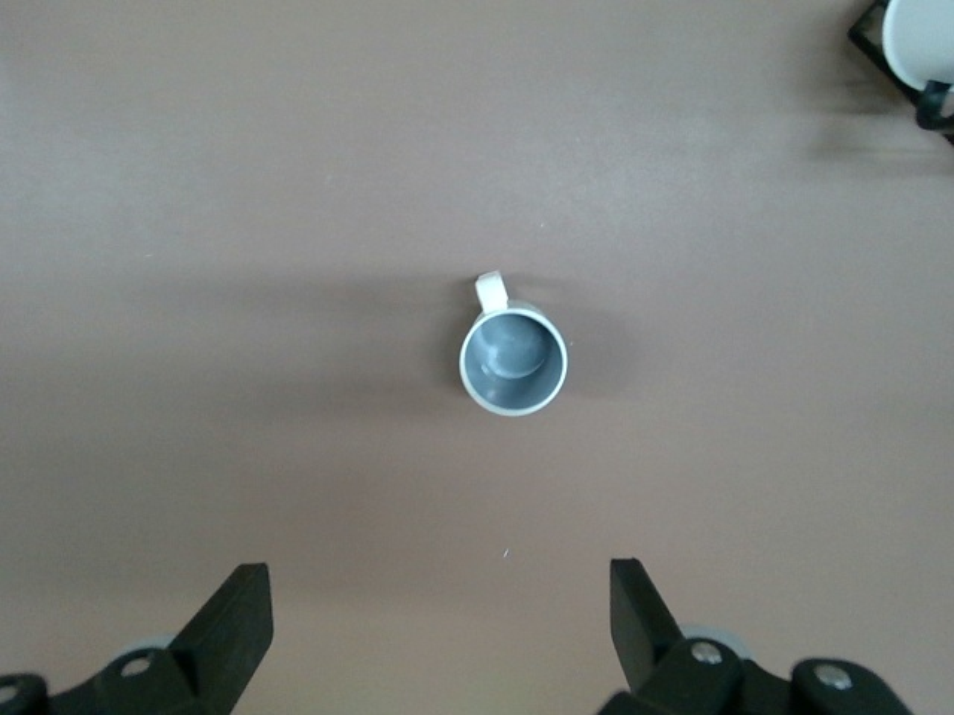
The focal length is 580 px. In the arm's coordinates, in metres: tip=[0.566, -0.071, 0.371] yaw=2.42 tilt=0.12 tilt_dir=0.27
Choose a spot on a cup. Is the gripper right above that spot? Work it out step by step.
Cup: pixel (515, 350)
Going straight down, the gripper lands at: (490, 339)
Offset right in the picture ≈ 0.021 m
Offset up in the picture ≈ -0.011 m
Picture right, in the arm's axes = (cos(yaw), sin(yaw)) = (cos(2.42), sin(2.42)) = (-0.751, 0.661)
Picture up, in the arm's axes = (-sin(yaw), cos(yaw)) = (-0.661, -0.751)
Move = offset right × picture right + offset up × picture up = 0.021 × (-0.751, 0.661) + (-0.011) × (-0.661, -0.751) = (-0.009, 0.022) m
Target = tip + move = (0.566, -0.071) + (-0.009, 0.022) = (0.557, -0.049) m
Length of the move = √((-0.009)² + 0.022²) = 0.024 m
Lined up (within 0.02 m)? 0.024 ≥ 0.02, so no
